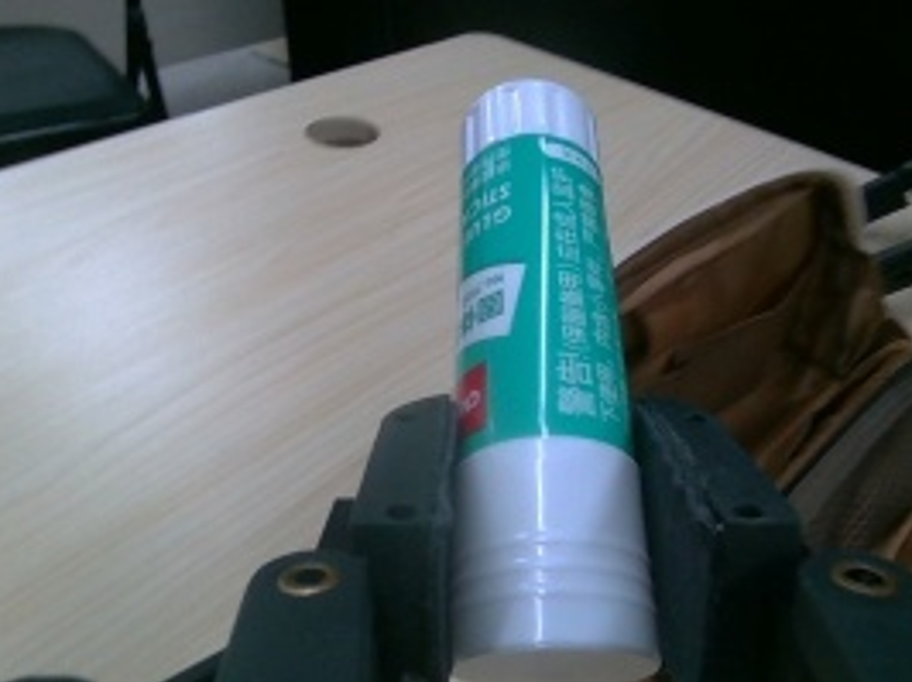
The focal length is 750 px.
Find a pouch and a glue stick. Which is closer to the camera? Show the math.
Pouch: pixel (769, 341), depth ≈ 30.6 cm
Glue stick: pixel (550, 560), depth ≈ 8.5 cm
Comparison: 8.5 < 30.6
Closer to the camera: glue stick
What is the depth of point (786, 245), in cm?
28.5
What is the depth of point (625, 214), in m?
0.460
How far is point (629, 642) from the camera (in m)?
0.083
